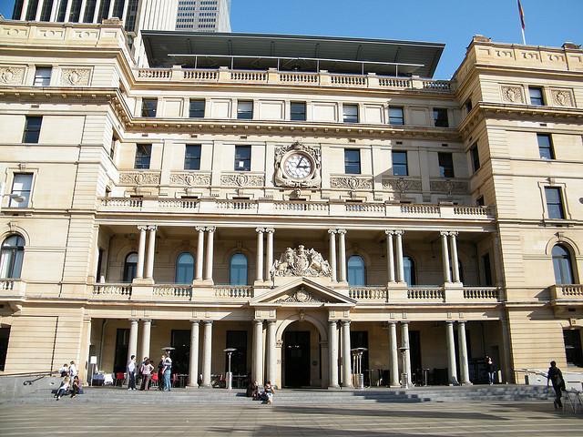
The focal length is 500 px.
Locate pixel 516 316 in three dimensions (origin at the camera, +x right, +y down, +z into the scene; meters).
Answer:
(13.76, 5.98, 30.44)

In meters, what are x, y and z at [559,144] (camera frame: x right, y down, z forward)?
(18.27, -5.06, 33.97)

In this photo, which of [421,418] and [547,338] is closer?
[421,418]

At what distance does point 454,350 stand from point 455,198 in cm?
1107

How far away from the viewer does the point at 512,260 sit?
3130cm

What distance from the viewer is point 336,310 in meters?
29.4

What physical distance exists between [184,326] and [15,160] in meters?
14.9

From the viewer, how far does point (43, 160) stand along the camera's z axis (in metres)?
31.2

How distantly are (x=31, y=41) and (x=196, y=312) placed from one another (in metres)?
21.3

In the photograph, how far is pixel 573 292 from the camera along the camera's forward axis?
30.4 meters

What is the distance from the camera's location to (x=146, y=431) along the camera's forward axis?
14.8 meters

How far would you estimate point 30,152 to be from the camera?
31.4 meters

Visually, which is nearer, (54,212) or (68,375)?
(68,375)

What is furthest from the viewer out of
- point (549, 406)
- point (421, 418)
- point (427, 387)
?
point (427, 387)

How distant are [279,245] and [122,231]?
34.3ft

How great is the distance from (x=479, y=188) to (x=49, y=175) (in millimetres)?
28404

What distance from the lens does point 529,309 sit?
3053 centimetres

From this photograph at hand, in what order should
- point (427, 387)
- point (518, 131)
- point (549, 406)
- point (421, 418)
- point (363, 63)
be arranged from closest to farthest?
point (421, 418) < point (549, 406) < point (427, 387) < point (518, 131) < point (363, 63)

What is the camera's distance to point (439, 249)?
3509 centimetres

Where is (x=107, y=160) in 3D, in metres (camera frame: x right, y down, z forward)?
(-12.03, -3.79, 32.69)

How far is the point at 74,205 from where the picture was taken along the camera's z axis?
3045 centimetres

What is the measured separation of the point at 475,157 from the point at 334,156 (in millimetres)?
10053

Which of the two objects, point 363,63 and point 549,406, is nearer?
point 549,406
